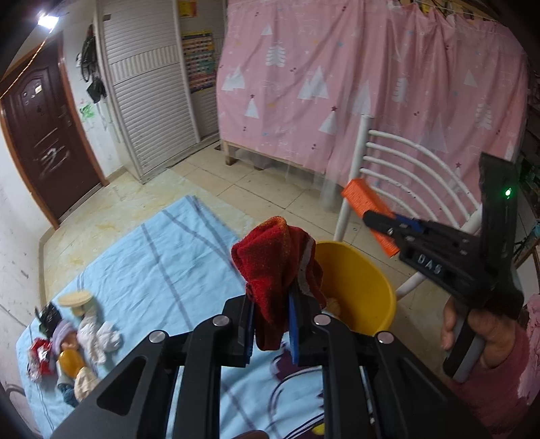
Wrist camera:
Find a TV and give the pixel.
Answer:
The camera can't see the TV from here.
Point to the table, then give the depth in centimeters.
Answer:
(152, 257), 26.6 cm
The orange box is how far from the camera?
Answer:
20.4 cm
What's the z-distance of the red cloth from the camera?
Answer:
10.0 cm
